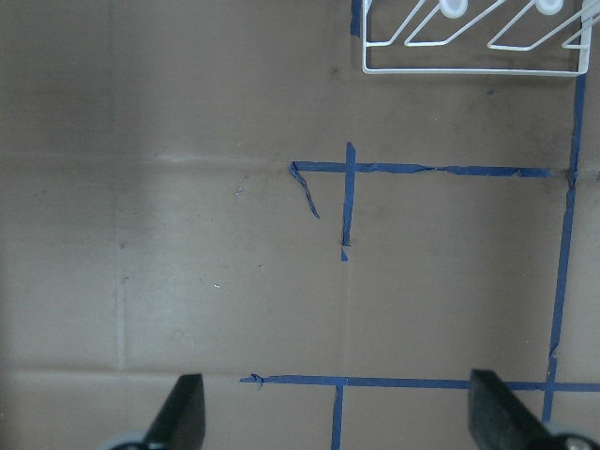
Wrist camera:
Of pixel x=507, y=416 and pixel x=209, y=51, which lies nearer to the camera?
pixel x=507, y=416
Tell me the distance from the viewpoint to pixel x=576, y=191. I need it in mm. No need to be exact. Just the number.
468
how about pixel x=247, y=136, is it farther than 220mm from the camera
yes
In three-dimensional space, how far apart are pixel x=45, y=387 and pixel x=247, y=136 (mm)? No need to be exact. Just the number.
369
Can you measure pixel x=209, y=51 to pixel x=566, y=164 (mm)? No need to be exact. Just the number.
396
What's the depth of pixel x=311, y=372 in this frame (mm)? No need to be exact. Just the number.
494
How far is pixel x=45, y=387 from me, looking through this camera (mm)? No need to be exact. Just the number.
498
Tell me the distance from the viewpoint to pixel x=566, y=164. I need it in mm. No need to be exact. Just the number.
465
